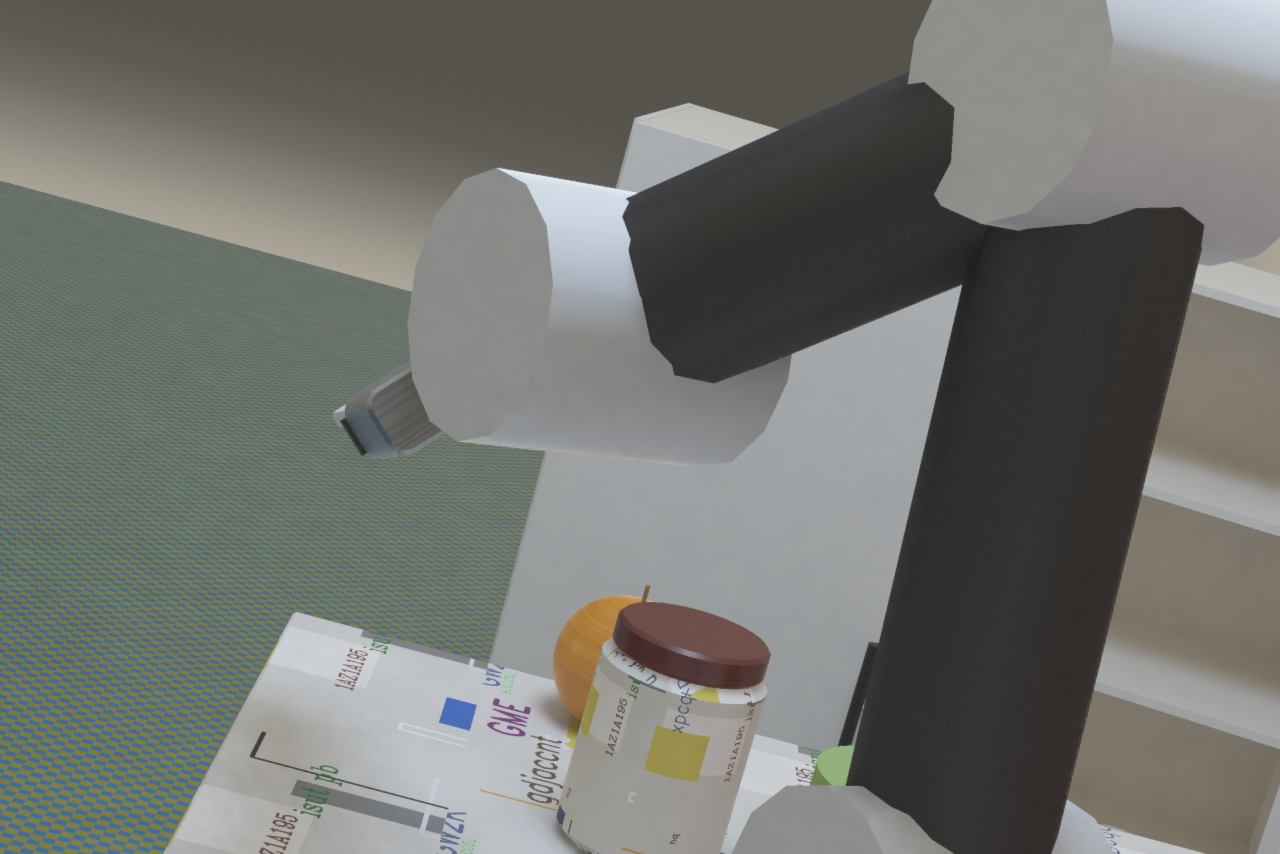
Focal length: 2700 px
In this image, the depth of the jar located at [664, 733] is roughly 1.25 meters.
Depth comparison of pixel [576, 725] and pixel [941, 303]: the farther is pixel [941, 303].
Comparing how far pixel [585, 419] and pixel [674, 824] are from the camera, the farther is pixel [674, 824].
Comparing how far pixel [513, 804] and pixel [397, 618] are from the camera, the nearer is pixel [513, 804].
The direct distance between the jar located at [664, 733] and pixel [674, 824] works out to 0.05 meters.
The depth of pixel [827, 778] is 1.32 meters.
